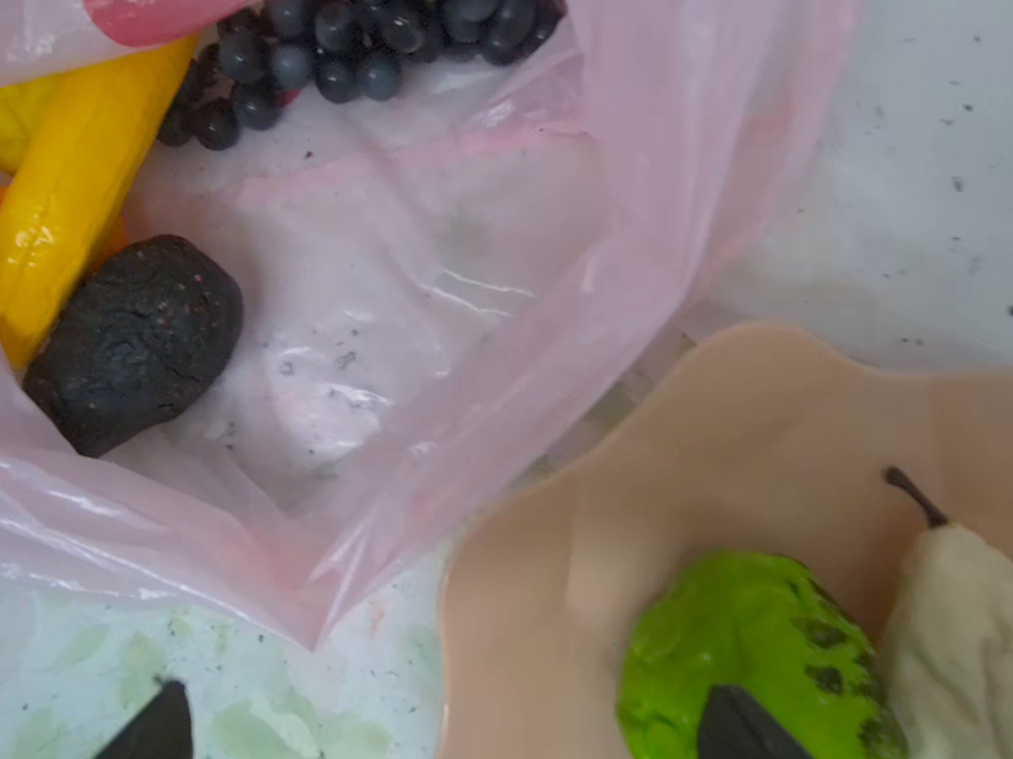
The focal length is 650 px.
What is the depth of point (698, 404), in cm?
19.1
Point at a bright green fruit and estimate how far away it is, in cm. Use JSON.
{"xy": [749, 627], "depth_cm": 16.4}
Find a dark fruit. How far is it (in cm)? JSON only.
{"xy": [149, 328], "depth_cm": 21.7}
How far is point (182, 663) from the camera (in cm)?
24.5
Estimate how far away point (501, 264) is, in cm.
26.1
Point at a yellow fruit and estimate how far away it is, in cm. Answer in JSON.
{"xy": [91, 140], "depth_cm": 21.7}
